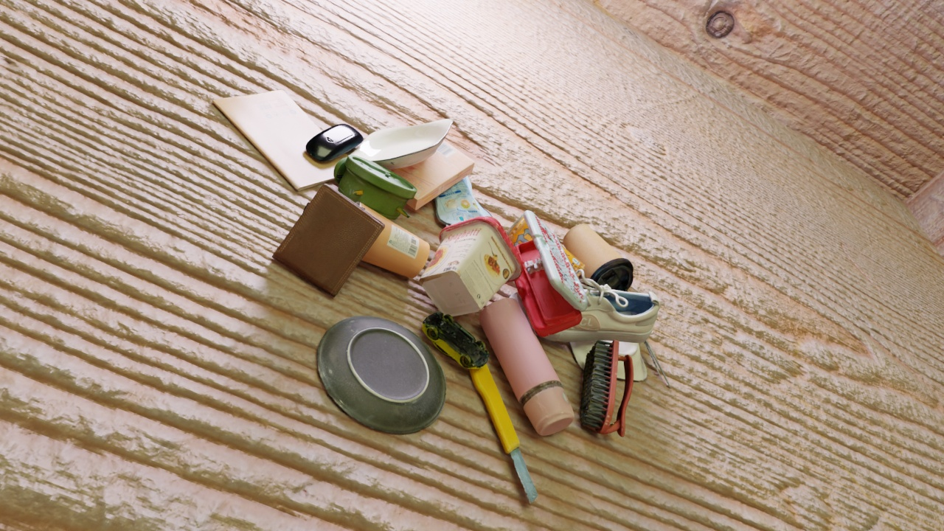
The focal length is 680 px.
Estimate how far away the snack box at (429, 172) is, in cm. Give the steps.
Opposite edges: (407, 203), (474, 165)
Actual span ~ 13.1 cm
Span in pixels = sqrt((474 - 407)**2 + (203 - 165)**2) = 77 px
Distance from the camera = focal length * actual span / span in pixels = 680 * 13.1 / 77 = 115.7 cm
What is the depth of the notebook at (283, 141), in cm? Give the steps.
Opposite edges: (246, 94), (329, 181)
Actual span ~ 19.2 cm
Span in pixels = sqrt((329 - 246)**2 + (181 - 94)**2) = 120 px
Distance from the camera = focal length * actual span / span in pixels = 680 * 19.2 / 120 = 108.8 cm
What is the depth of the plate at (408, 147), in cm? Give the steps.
Opposite edges: (351, 154), (443, 139)
Actual span ~ 15.8 cm
Span in pixels = sqrt((443 - 351)**2 + (154 - 139)**2) = 93 px
Distance from the camera = focal length * actual span / span in pixels = 680 * 15.8 / 93 = 115.5 cm
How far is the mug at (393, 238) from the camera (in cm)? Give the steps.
Opposite edges: (356, 204), (430, 249)
Actual span ~ 12.6 cm
Span in pixels = sqrt((430 - 356)**2 + (249 - 204)**2) = 87 px
Distance from the camera = focal length * actual span / span in pixels = 680 * 12.6 / 87 = 98.5 cm
